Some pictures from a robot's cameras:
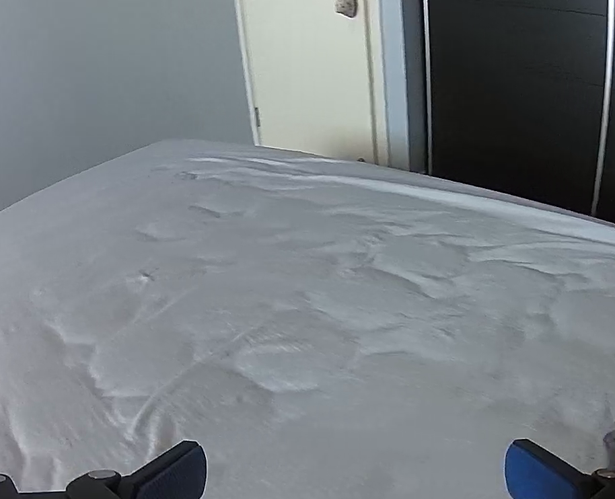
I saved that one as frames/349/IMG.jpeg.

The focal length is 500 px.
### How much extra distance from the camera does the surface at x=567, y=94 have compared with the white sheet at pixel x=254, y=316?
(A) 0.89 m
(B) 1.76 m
A

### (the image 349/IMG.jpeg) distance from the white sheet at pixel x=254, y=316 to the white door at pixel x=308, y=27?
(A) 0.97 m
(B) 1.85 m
B

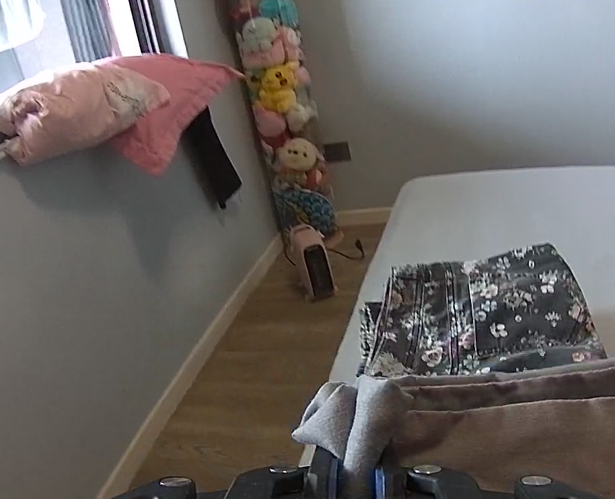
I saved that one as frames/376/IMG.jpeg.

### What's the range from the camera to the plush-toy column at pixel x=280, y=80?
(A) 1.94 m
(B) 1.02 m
A

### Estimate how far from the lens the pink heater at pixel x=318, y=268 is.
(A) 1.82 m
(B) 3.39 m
A

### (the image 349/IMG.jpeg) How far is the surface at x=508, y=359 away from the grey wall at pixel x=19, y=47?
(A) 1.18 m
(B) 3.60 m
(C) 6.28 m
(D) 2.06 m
D

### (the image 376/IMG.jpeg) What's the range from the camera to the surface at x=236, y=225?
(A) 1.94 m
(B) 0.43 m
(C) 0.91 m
A

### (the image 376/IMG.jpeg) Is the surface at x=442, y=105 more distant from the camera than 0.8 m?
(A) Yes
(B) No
A

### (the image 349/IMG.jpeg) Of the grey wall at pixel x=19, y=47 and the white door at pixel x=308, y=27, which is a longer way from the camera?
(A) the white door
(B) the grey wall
A

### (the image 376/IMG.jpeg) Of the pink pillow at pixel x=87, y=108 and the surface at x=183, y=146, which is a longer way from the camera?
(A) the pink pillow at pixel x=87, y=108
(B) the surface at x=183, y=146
B

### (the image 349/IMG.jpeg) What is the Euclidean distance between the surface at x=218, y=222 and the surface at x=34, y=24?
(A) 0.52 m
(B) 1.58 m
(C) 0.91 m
B

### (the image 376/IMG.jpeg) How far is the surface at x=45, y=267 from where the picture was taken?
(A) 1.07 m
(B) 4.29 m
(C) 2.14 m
A

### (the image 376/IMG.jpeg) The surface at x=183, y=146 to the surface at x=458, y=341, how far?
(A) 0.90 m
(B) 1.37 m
B

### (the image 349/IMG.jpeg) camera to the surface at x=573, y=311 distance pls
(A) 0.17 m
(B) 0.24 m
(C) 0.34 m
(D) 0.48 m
D

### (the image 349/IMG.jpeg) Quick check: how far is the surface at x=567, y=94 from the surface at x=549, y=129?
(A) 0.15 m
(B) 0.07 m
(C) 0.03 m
A

